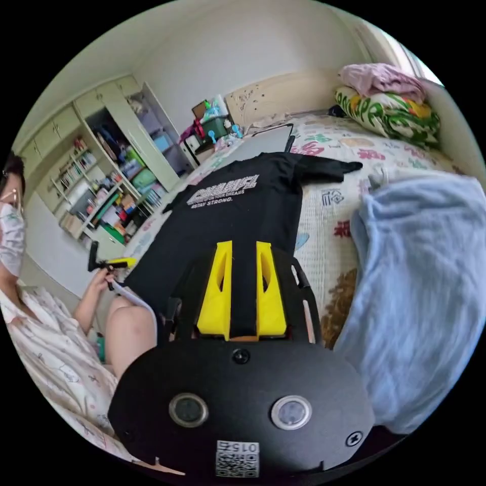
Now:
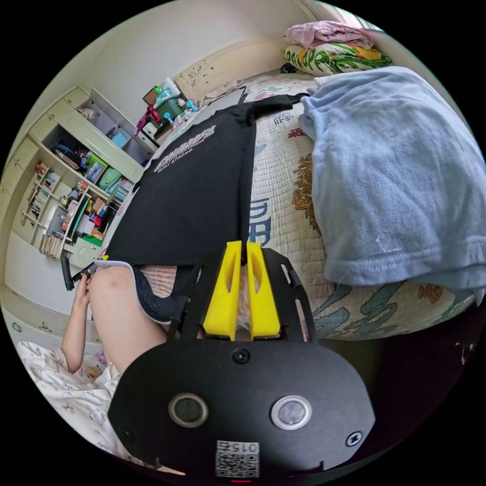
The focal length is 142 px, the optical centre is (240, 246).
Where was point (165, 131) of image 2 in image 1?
[207, 149]
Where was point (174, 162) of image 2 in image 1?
[210, 205]
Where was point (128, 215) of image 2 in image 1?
[154, 242]
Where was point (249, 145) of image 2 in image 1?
[292, 225]
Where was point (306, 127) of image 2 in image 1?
[357, 235]
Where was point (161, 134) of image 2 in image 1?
[202, 151]
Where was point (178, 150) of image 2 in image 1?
[216, 189]
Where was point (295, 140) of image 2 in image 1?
[340, 243]
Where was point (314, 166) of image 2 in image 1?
[348, 321]
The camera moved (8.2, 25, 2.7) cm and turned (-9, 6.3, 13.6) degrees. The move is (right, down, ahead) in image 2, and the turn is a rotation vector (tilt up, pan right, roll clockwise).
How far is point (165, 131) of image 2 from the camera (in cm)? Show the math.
Match in image 1: (207, 149)
Lens distortion: too large to triangulate
Depth by eye ≈ 276.8 cm
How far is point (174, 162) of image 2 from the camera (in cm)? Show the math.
Match in image 1: (210, 205)
Lens distortion: too large to triangulate
Depth by eye ≈ 87.5 cm
